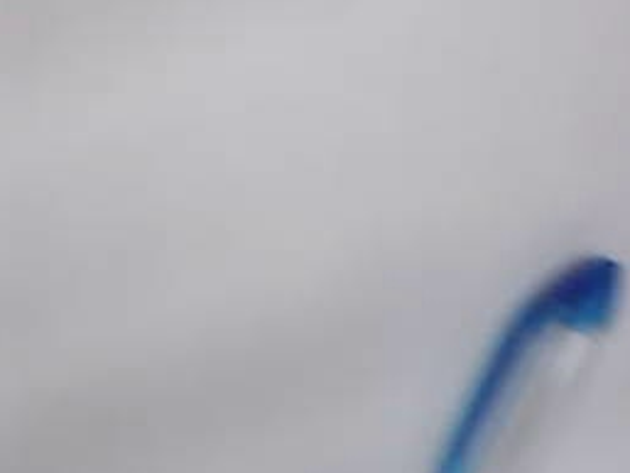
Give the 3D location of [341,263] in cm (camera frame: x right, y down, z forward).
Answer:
(0.5, 0.5, 19.7)

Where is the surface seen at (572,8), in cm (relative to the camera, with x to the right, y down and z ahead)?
(4.1, -3.6, 19.1)

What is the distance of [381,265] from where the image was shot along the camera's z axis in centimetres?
19.8

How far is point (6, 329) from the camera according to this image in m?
0.191

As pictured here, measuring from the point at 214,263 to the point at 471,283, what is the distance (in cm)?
4.6

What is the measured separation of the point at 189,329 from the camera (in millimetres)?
196

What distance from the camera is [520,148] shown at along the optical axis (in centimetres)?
19.6

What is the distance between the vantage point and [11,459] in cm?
19.7

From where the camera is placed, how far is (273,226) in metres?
0.193

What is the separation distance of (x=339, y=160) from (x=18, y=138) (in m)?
0.054

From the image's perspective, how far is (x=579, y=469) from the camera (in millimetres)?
213

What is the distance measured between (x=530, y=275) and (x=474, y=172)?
2.2 centimetres

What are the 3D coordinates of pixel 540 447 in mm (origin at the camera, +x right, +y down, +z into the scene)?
(42, 40, 211)

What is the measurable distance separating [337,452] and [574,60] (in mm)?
80

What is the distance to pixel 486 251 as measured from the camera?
0.200 meters

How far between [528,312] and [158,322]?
0.066m

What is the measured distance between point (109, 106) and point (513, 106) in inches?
2.66

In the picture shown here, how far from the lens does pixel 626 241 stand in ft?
0.665
